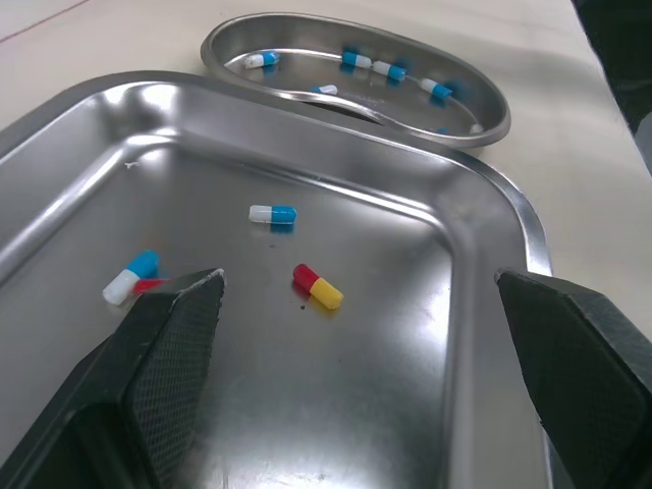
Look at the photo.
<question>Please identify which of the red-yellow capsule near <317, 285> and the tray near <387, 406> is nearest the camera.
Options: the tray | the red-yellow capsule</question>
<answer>the tray</answer>
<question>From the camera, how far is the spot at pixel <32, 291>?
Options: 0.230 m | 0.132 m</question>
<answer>0.132 m</answer>
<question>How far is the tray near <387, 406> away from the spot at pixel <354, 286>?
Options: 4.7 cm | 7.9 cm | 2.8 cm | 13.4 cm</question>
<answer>4.7 cm</answer>
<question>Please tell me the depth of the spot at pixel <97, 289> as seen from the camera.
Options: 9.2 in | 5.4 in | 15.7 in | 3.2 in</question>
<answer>5.4 in</answer>
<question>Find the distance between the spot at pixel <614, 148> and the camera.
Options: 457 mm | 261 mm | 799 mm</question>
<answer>261 mm</answer>
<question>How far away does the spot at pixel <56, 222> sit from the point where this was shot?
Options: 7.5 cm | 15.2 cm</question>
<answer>15.2 cm</answer>
